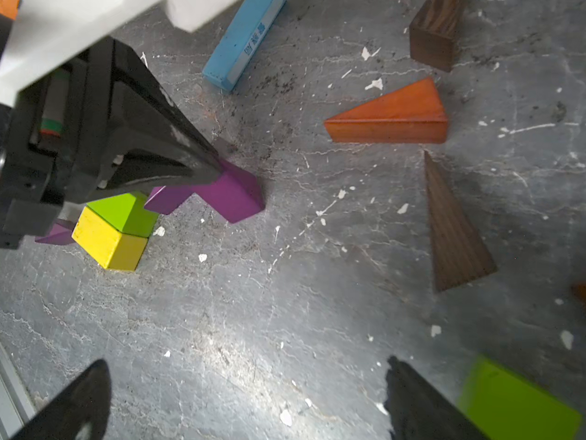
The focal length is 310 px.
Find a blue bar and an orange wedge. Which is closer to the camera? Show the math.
Blue bar: at (244, 36), depth ≈ 25.4 cm
Orange wedge: at (391, 115), depth ≈ 16.7 cm
Compare the depths: 16.7 < 25.4
Closer to the camera: orange wedge
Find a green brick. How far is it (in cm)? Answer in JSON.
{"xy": [518, 418], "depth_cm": 11.8}
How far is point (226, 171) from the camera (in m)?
0.190
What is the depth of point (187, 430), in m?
0.213
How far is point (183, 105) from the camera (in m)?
0.290
